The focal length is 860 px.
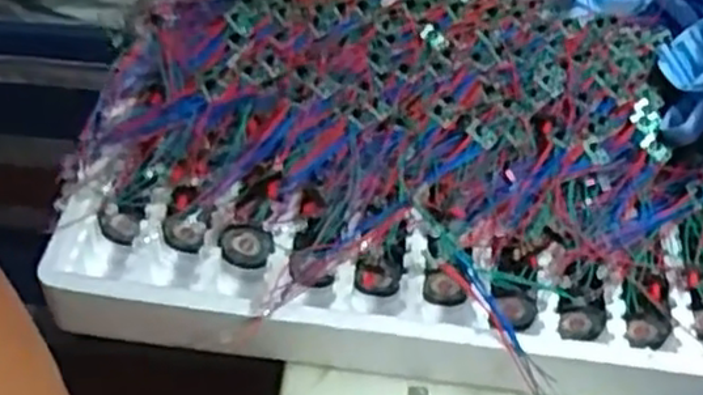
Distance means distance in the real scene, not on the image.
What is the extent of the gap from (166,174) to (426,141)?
0.14 metres

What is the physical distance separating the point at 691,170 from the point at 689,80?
0.06 m

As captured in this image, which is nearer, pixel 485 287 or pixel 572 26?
pixel 485 287

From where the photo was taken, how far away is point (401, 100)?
1.518 feet

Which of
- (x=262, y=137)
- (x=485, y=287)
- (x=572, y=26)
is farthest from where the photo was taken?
(x=572, y=26)

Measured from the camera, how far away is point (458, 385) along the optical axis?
419 millimetres

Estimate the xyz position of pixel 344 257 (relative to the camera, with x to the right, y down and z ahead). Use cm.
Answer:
(-0.3, 2.9, 42.0)

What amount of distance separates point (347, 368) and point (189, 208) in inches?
4.33

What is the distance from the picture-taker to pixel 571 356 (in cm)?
39.2

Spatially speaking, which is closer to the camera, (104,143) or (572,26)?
(104,143)

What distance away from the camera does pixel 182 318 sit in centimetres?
39.7

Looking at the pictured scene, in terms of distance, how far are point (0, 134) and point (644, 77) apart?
0.89 m

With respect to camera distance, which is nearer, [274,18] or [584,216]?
[584,216]

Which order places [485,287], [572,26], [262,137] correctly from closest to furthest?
[485,287] < [262,137] < [572,26]

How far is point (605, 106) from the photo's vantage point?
18.31 inches

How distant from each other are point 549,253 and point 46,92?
2.657ft

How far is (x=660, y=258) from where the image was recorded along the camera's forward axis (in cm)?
43.1

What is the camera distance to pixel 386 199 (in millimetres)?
435

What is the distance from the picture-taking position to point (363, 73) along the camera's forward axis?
0.47 meters

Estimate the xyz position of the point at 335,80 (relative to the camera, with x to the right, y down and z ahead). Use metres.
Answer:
(-0.008, -0.065, 0.470)

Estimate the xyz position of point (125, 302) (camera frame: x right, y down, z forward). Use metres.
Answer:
(-0.102, 0.047, 0.397)

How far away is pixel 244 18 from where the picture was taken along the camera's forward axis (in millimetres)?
490
